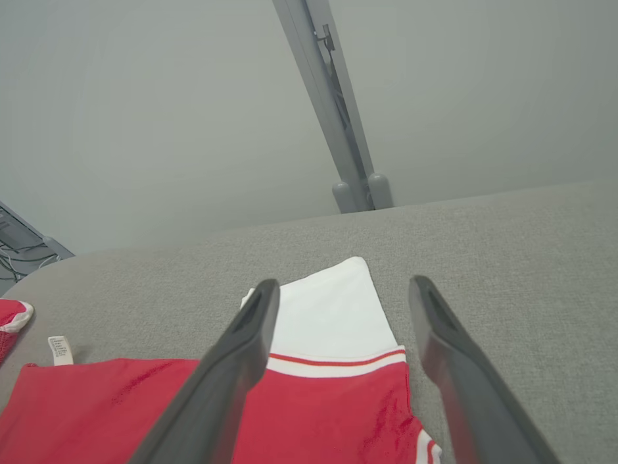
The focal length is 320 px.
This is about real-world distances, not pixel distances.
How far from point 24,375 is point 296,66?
1.734 ft

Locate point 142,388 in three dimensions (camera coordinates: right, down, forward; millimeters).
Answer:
(-142, 135, 292)

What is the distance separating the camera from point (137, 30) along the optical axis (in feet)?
1.71

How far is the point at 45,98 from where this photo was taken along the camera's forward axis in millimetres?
634

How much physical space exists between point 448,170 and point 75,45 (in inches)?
26.46

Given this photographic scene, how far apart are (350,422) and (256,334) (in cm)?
16.3

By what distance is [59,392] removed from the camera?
0.33 m

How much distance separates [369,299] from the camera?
0.28m

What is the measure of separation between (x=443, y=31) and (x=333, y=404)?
478mm

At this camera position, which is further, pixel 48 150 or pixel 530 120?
pixel 48 150

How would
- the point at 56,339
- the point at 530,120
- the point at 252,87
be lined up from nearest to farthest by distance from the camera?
the point at 56,339
the point at 530,120
the point at 252,87

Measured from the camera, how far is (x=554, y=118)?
459mm

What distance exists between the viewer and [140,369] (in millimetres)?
300

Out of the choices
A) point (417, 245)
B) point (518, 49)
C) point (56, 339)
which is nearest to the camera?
point (417, 245)

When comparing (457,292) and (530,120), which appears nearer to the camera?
(457,292)

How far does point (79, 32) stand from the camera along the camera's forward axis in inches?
21.11

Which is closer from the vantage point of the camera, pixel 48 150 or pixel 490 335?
pixel 490 335

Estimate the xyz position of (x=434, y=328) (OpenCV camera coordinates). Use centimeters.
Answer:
(3.2, 2.5, 8.1)

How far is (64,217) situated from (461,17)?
39.13 inches

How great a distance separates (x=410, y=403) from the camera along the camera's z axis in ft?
0.68

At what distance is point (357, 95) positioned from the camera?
0.53m

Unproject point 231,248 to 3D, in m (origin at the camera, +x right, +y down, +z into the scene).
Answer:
(-0.097, 0.020, 0.421)

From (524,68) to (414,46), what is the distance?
0.525 ft
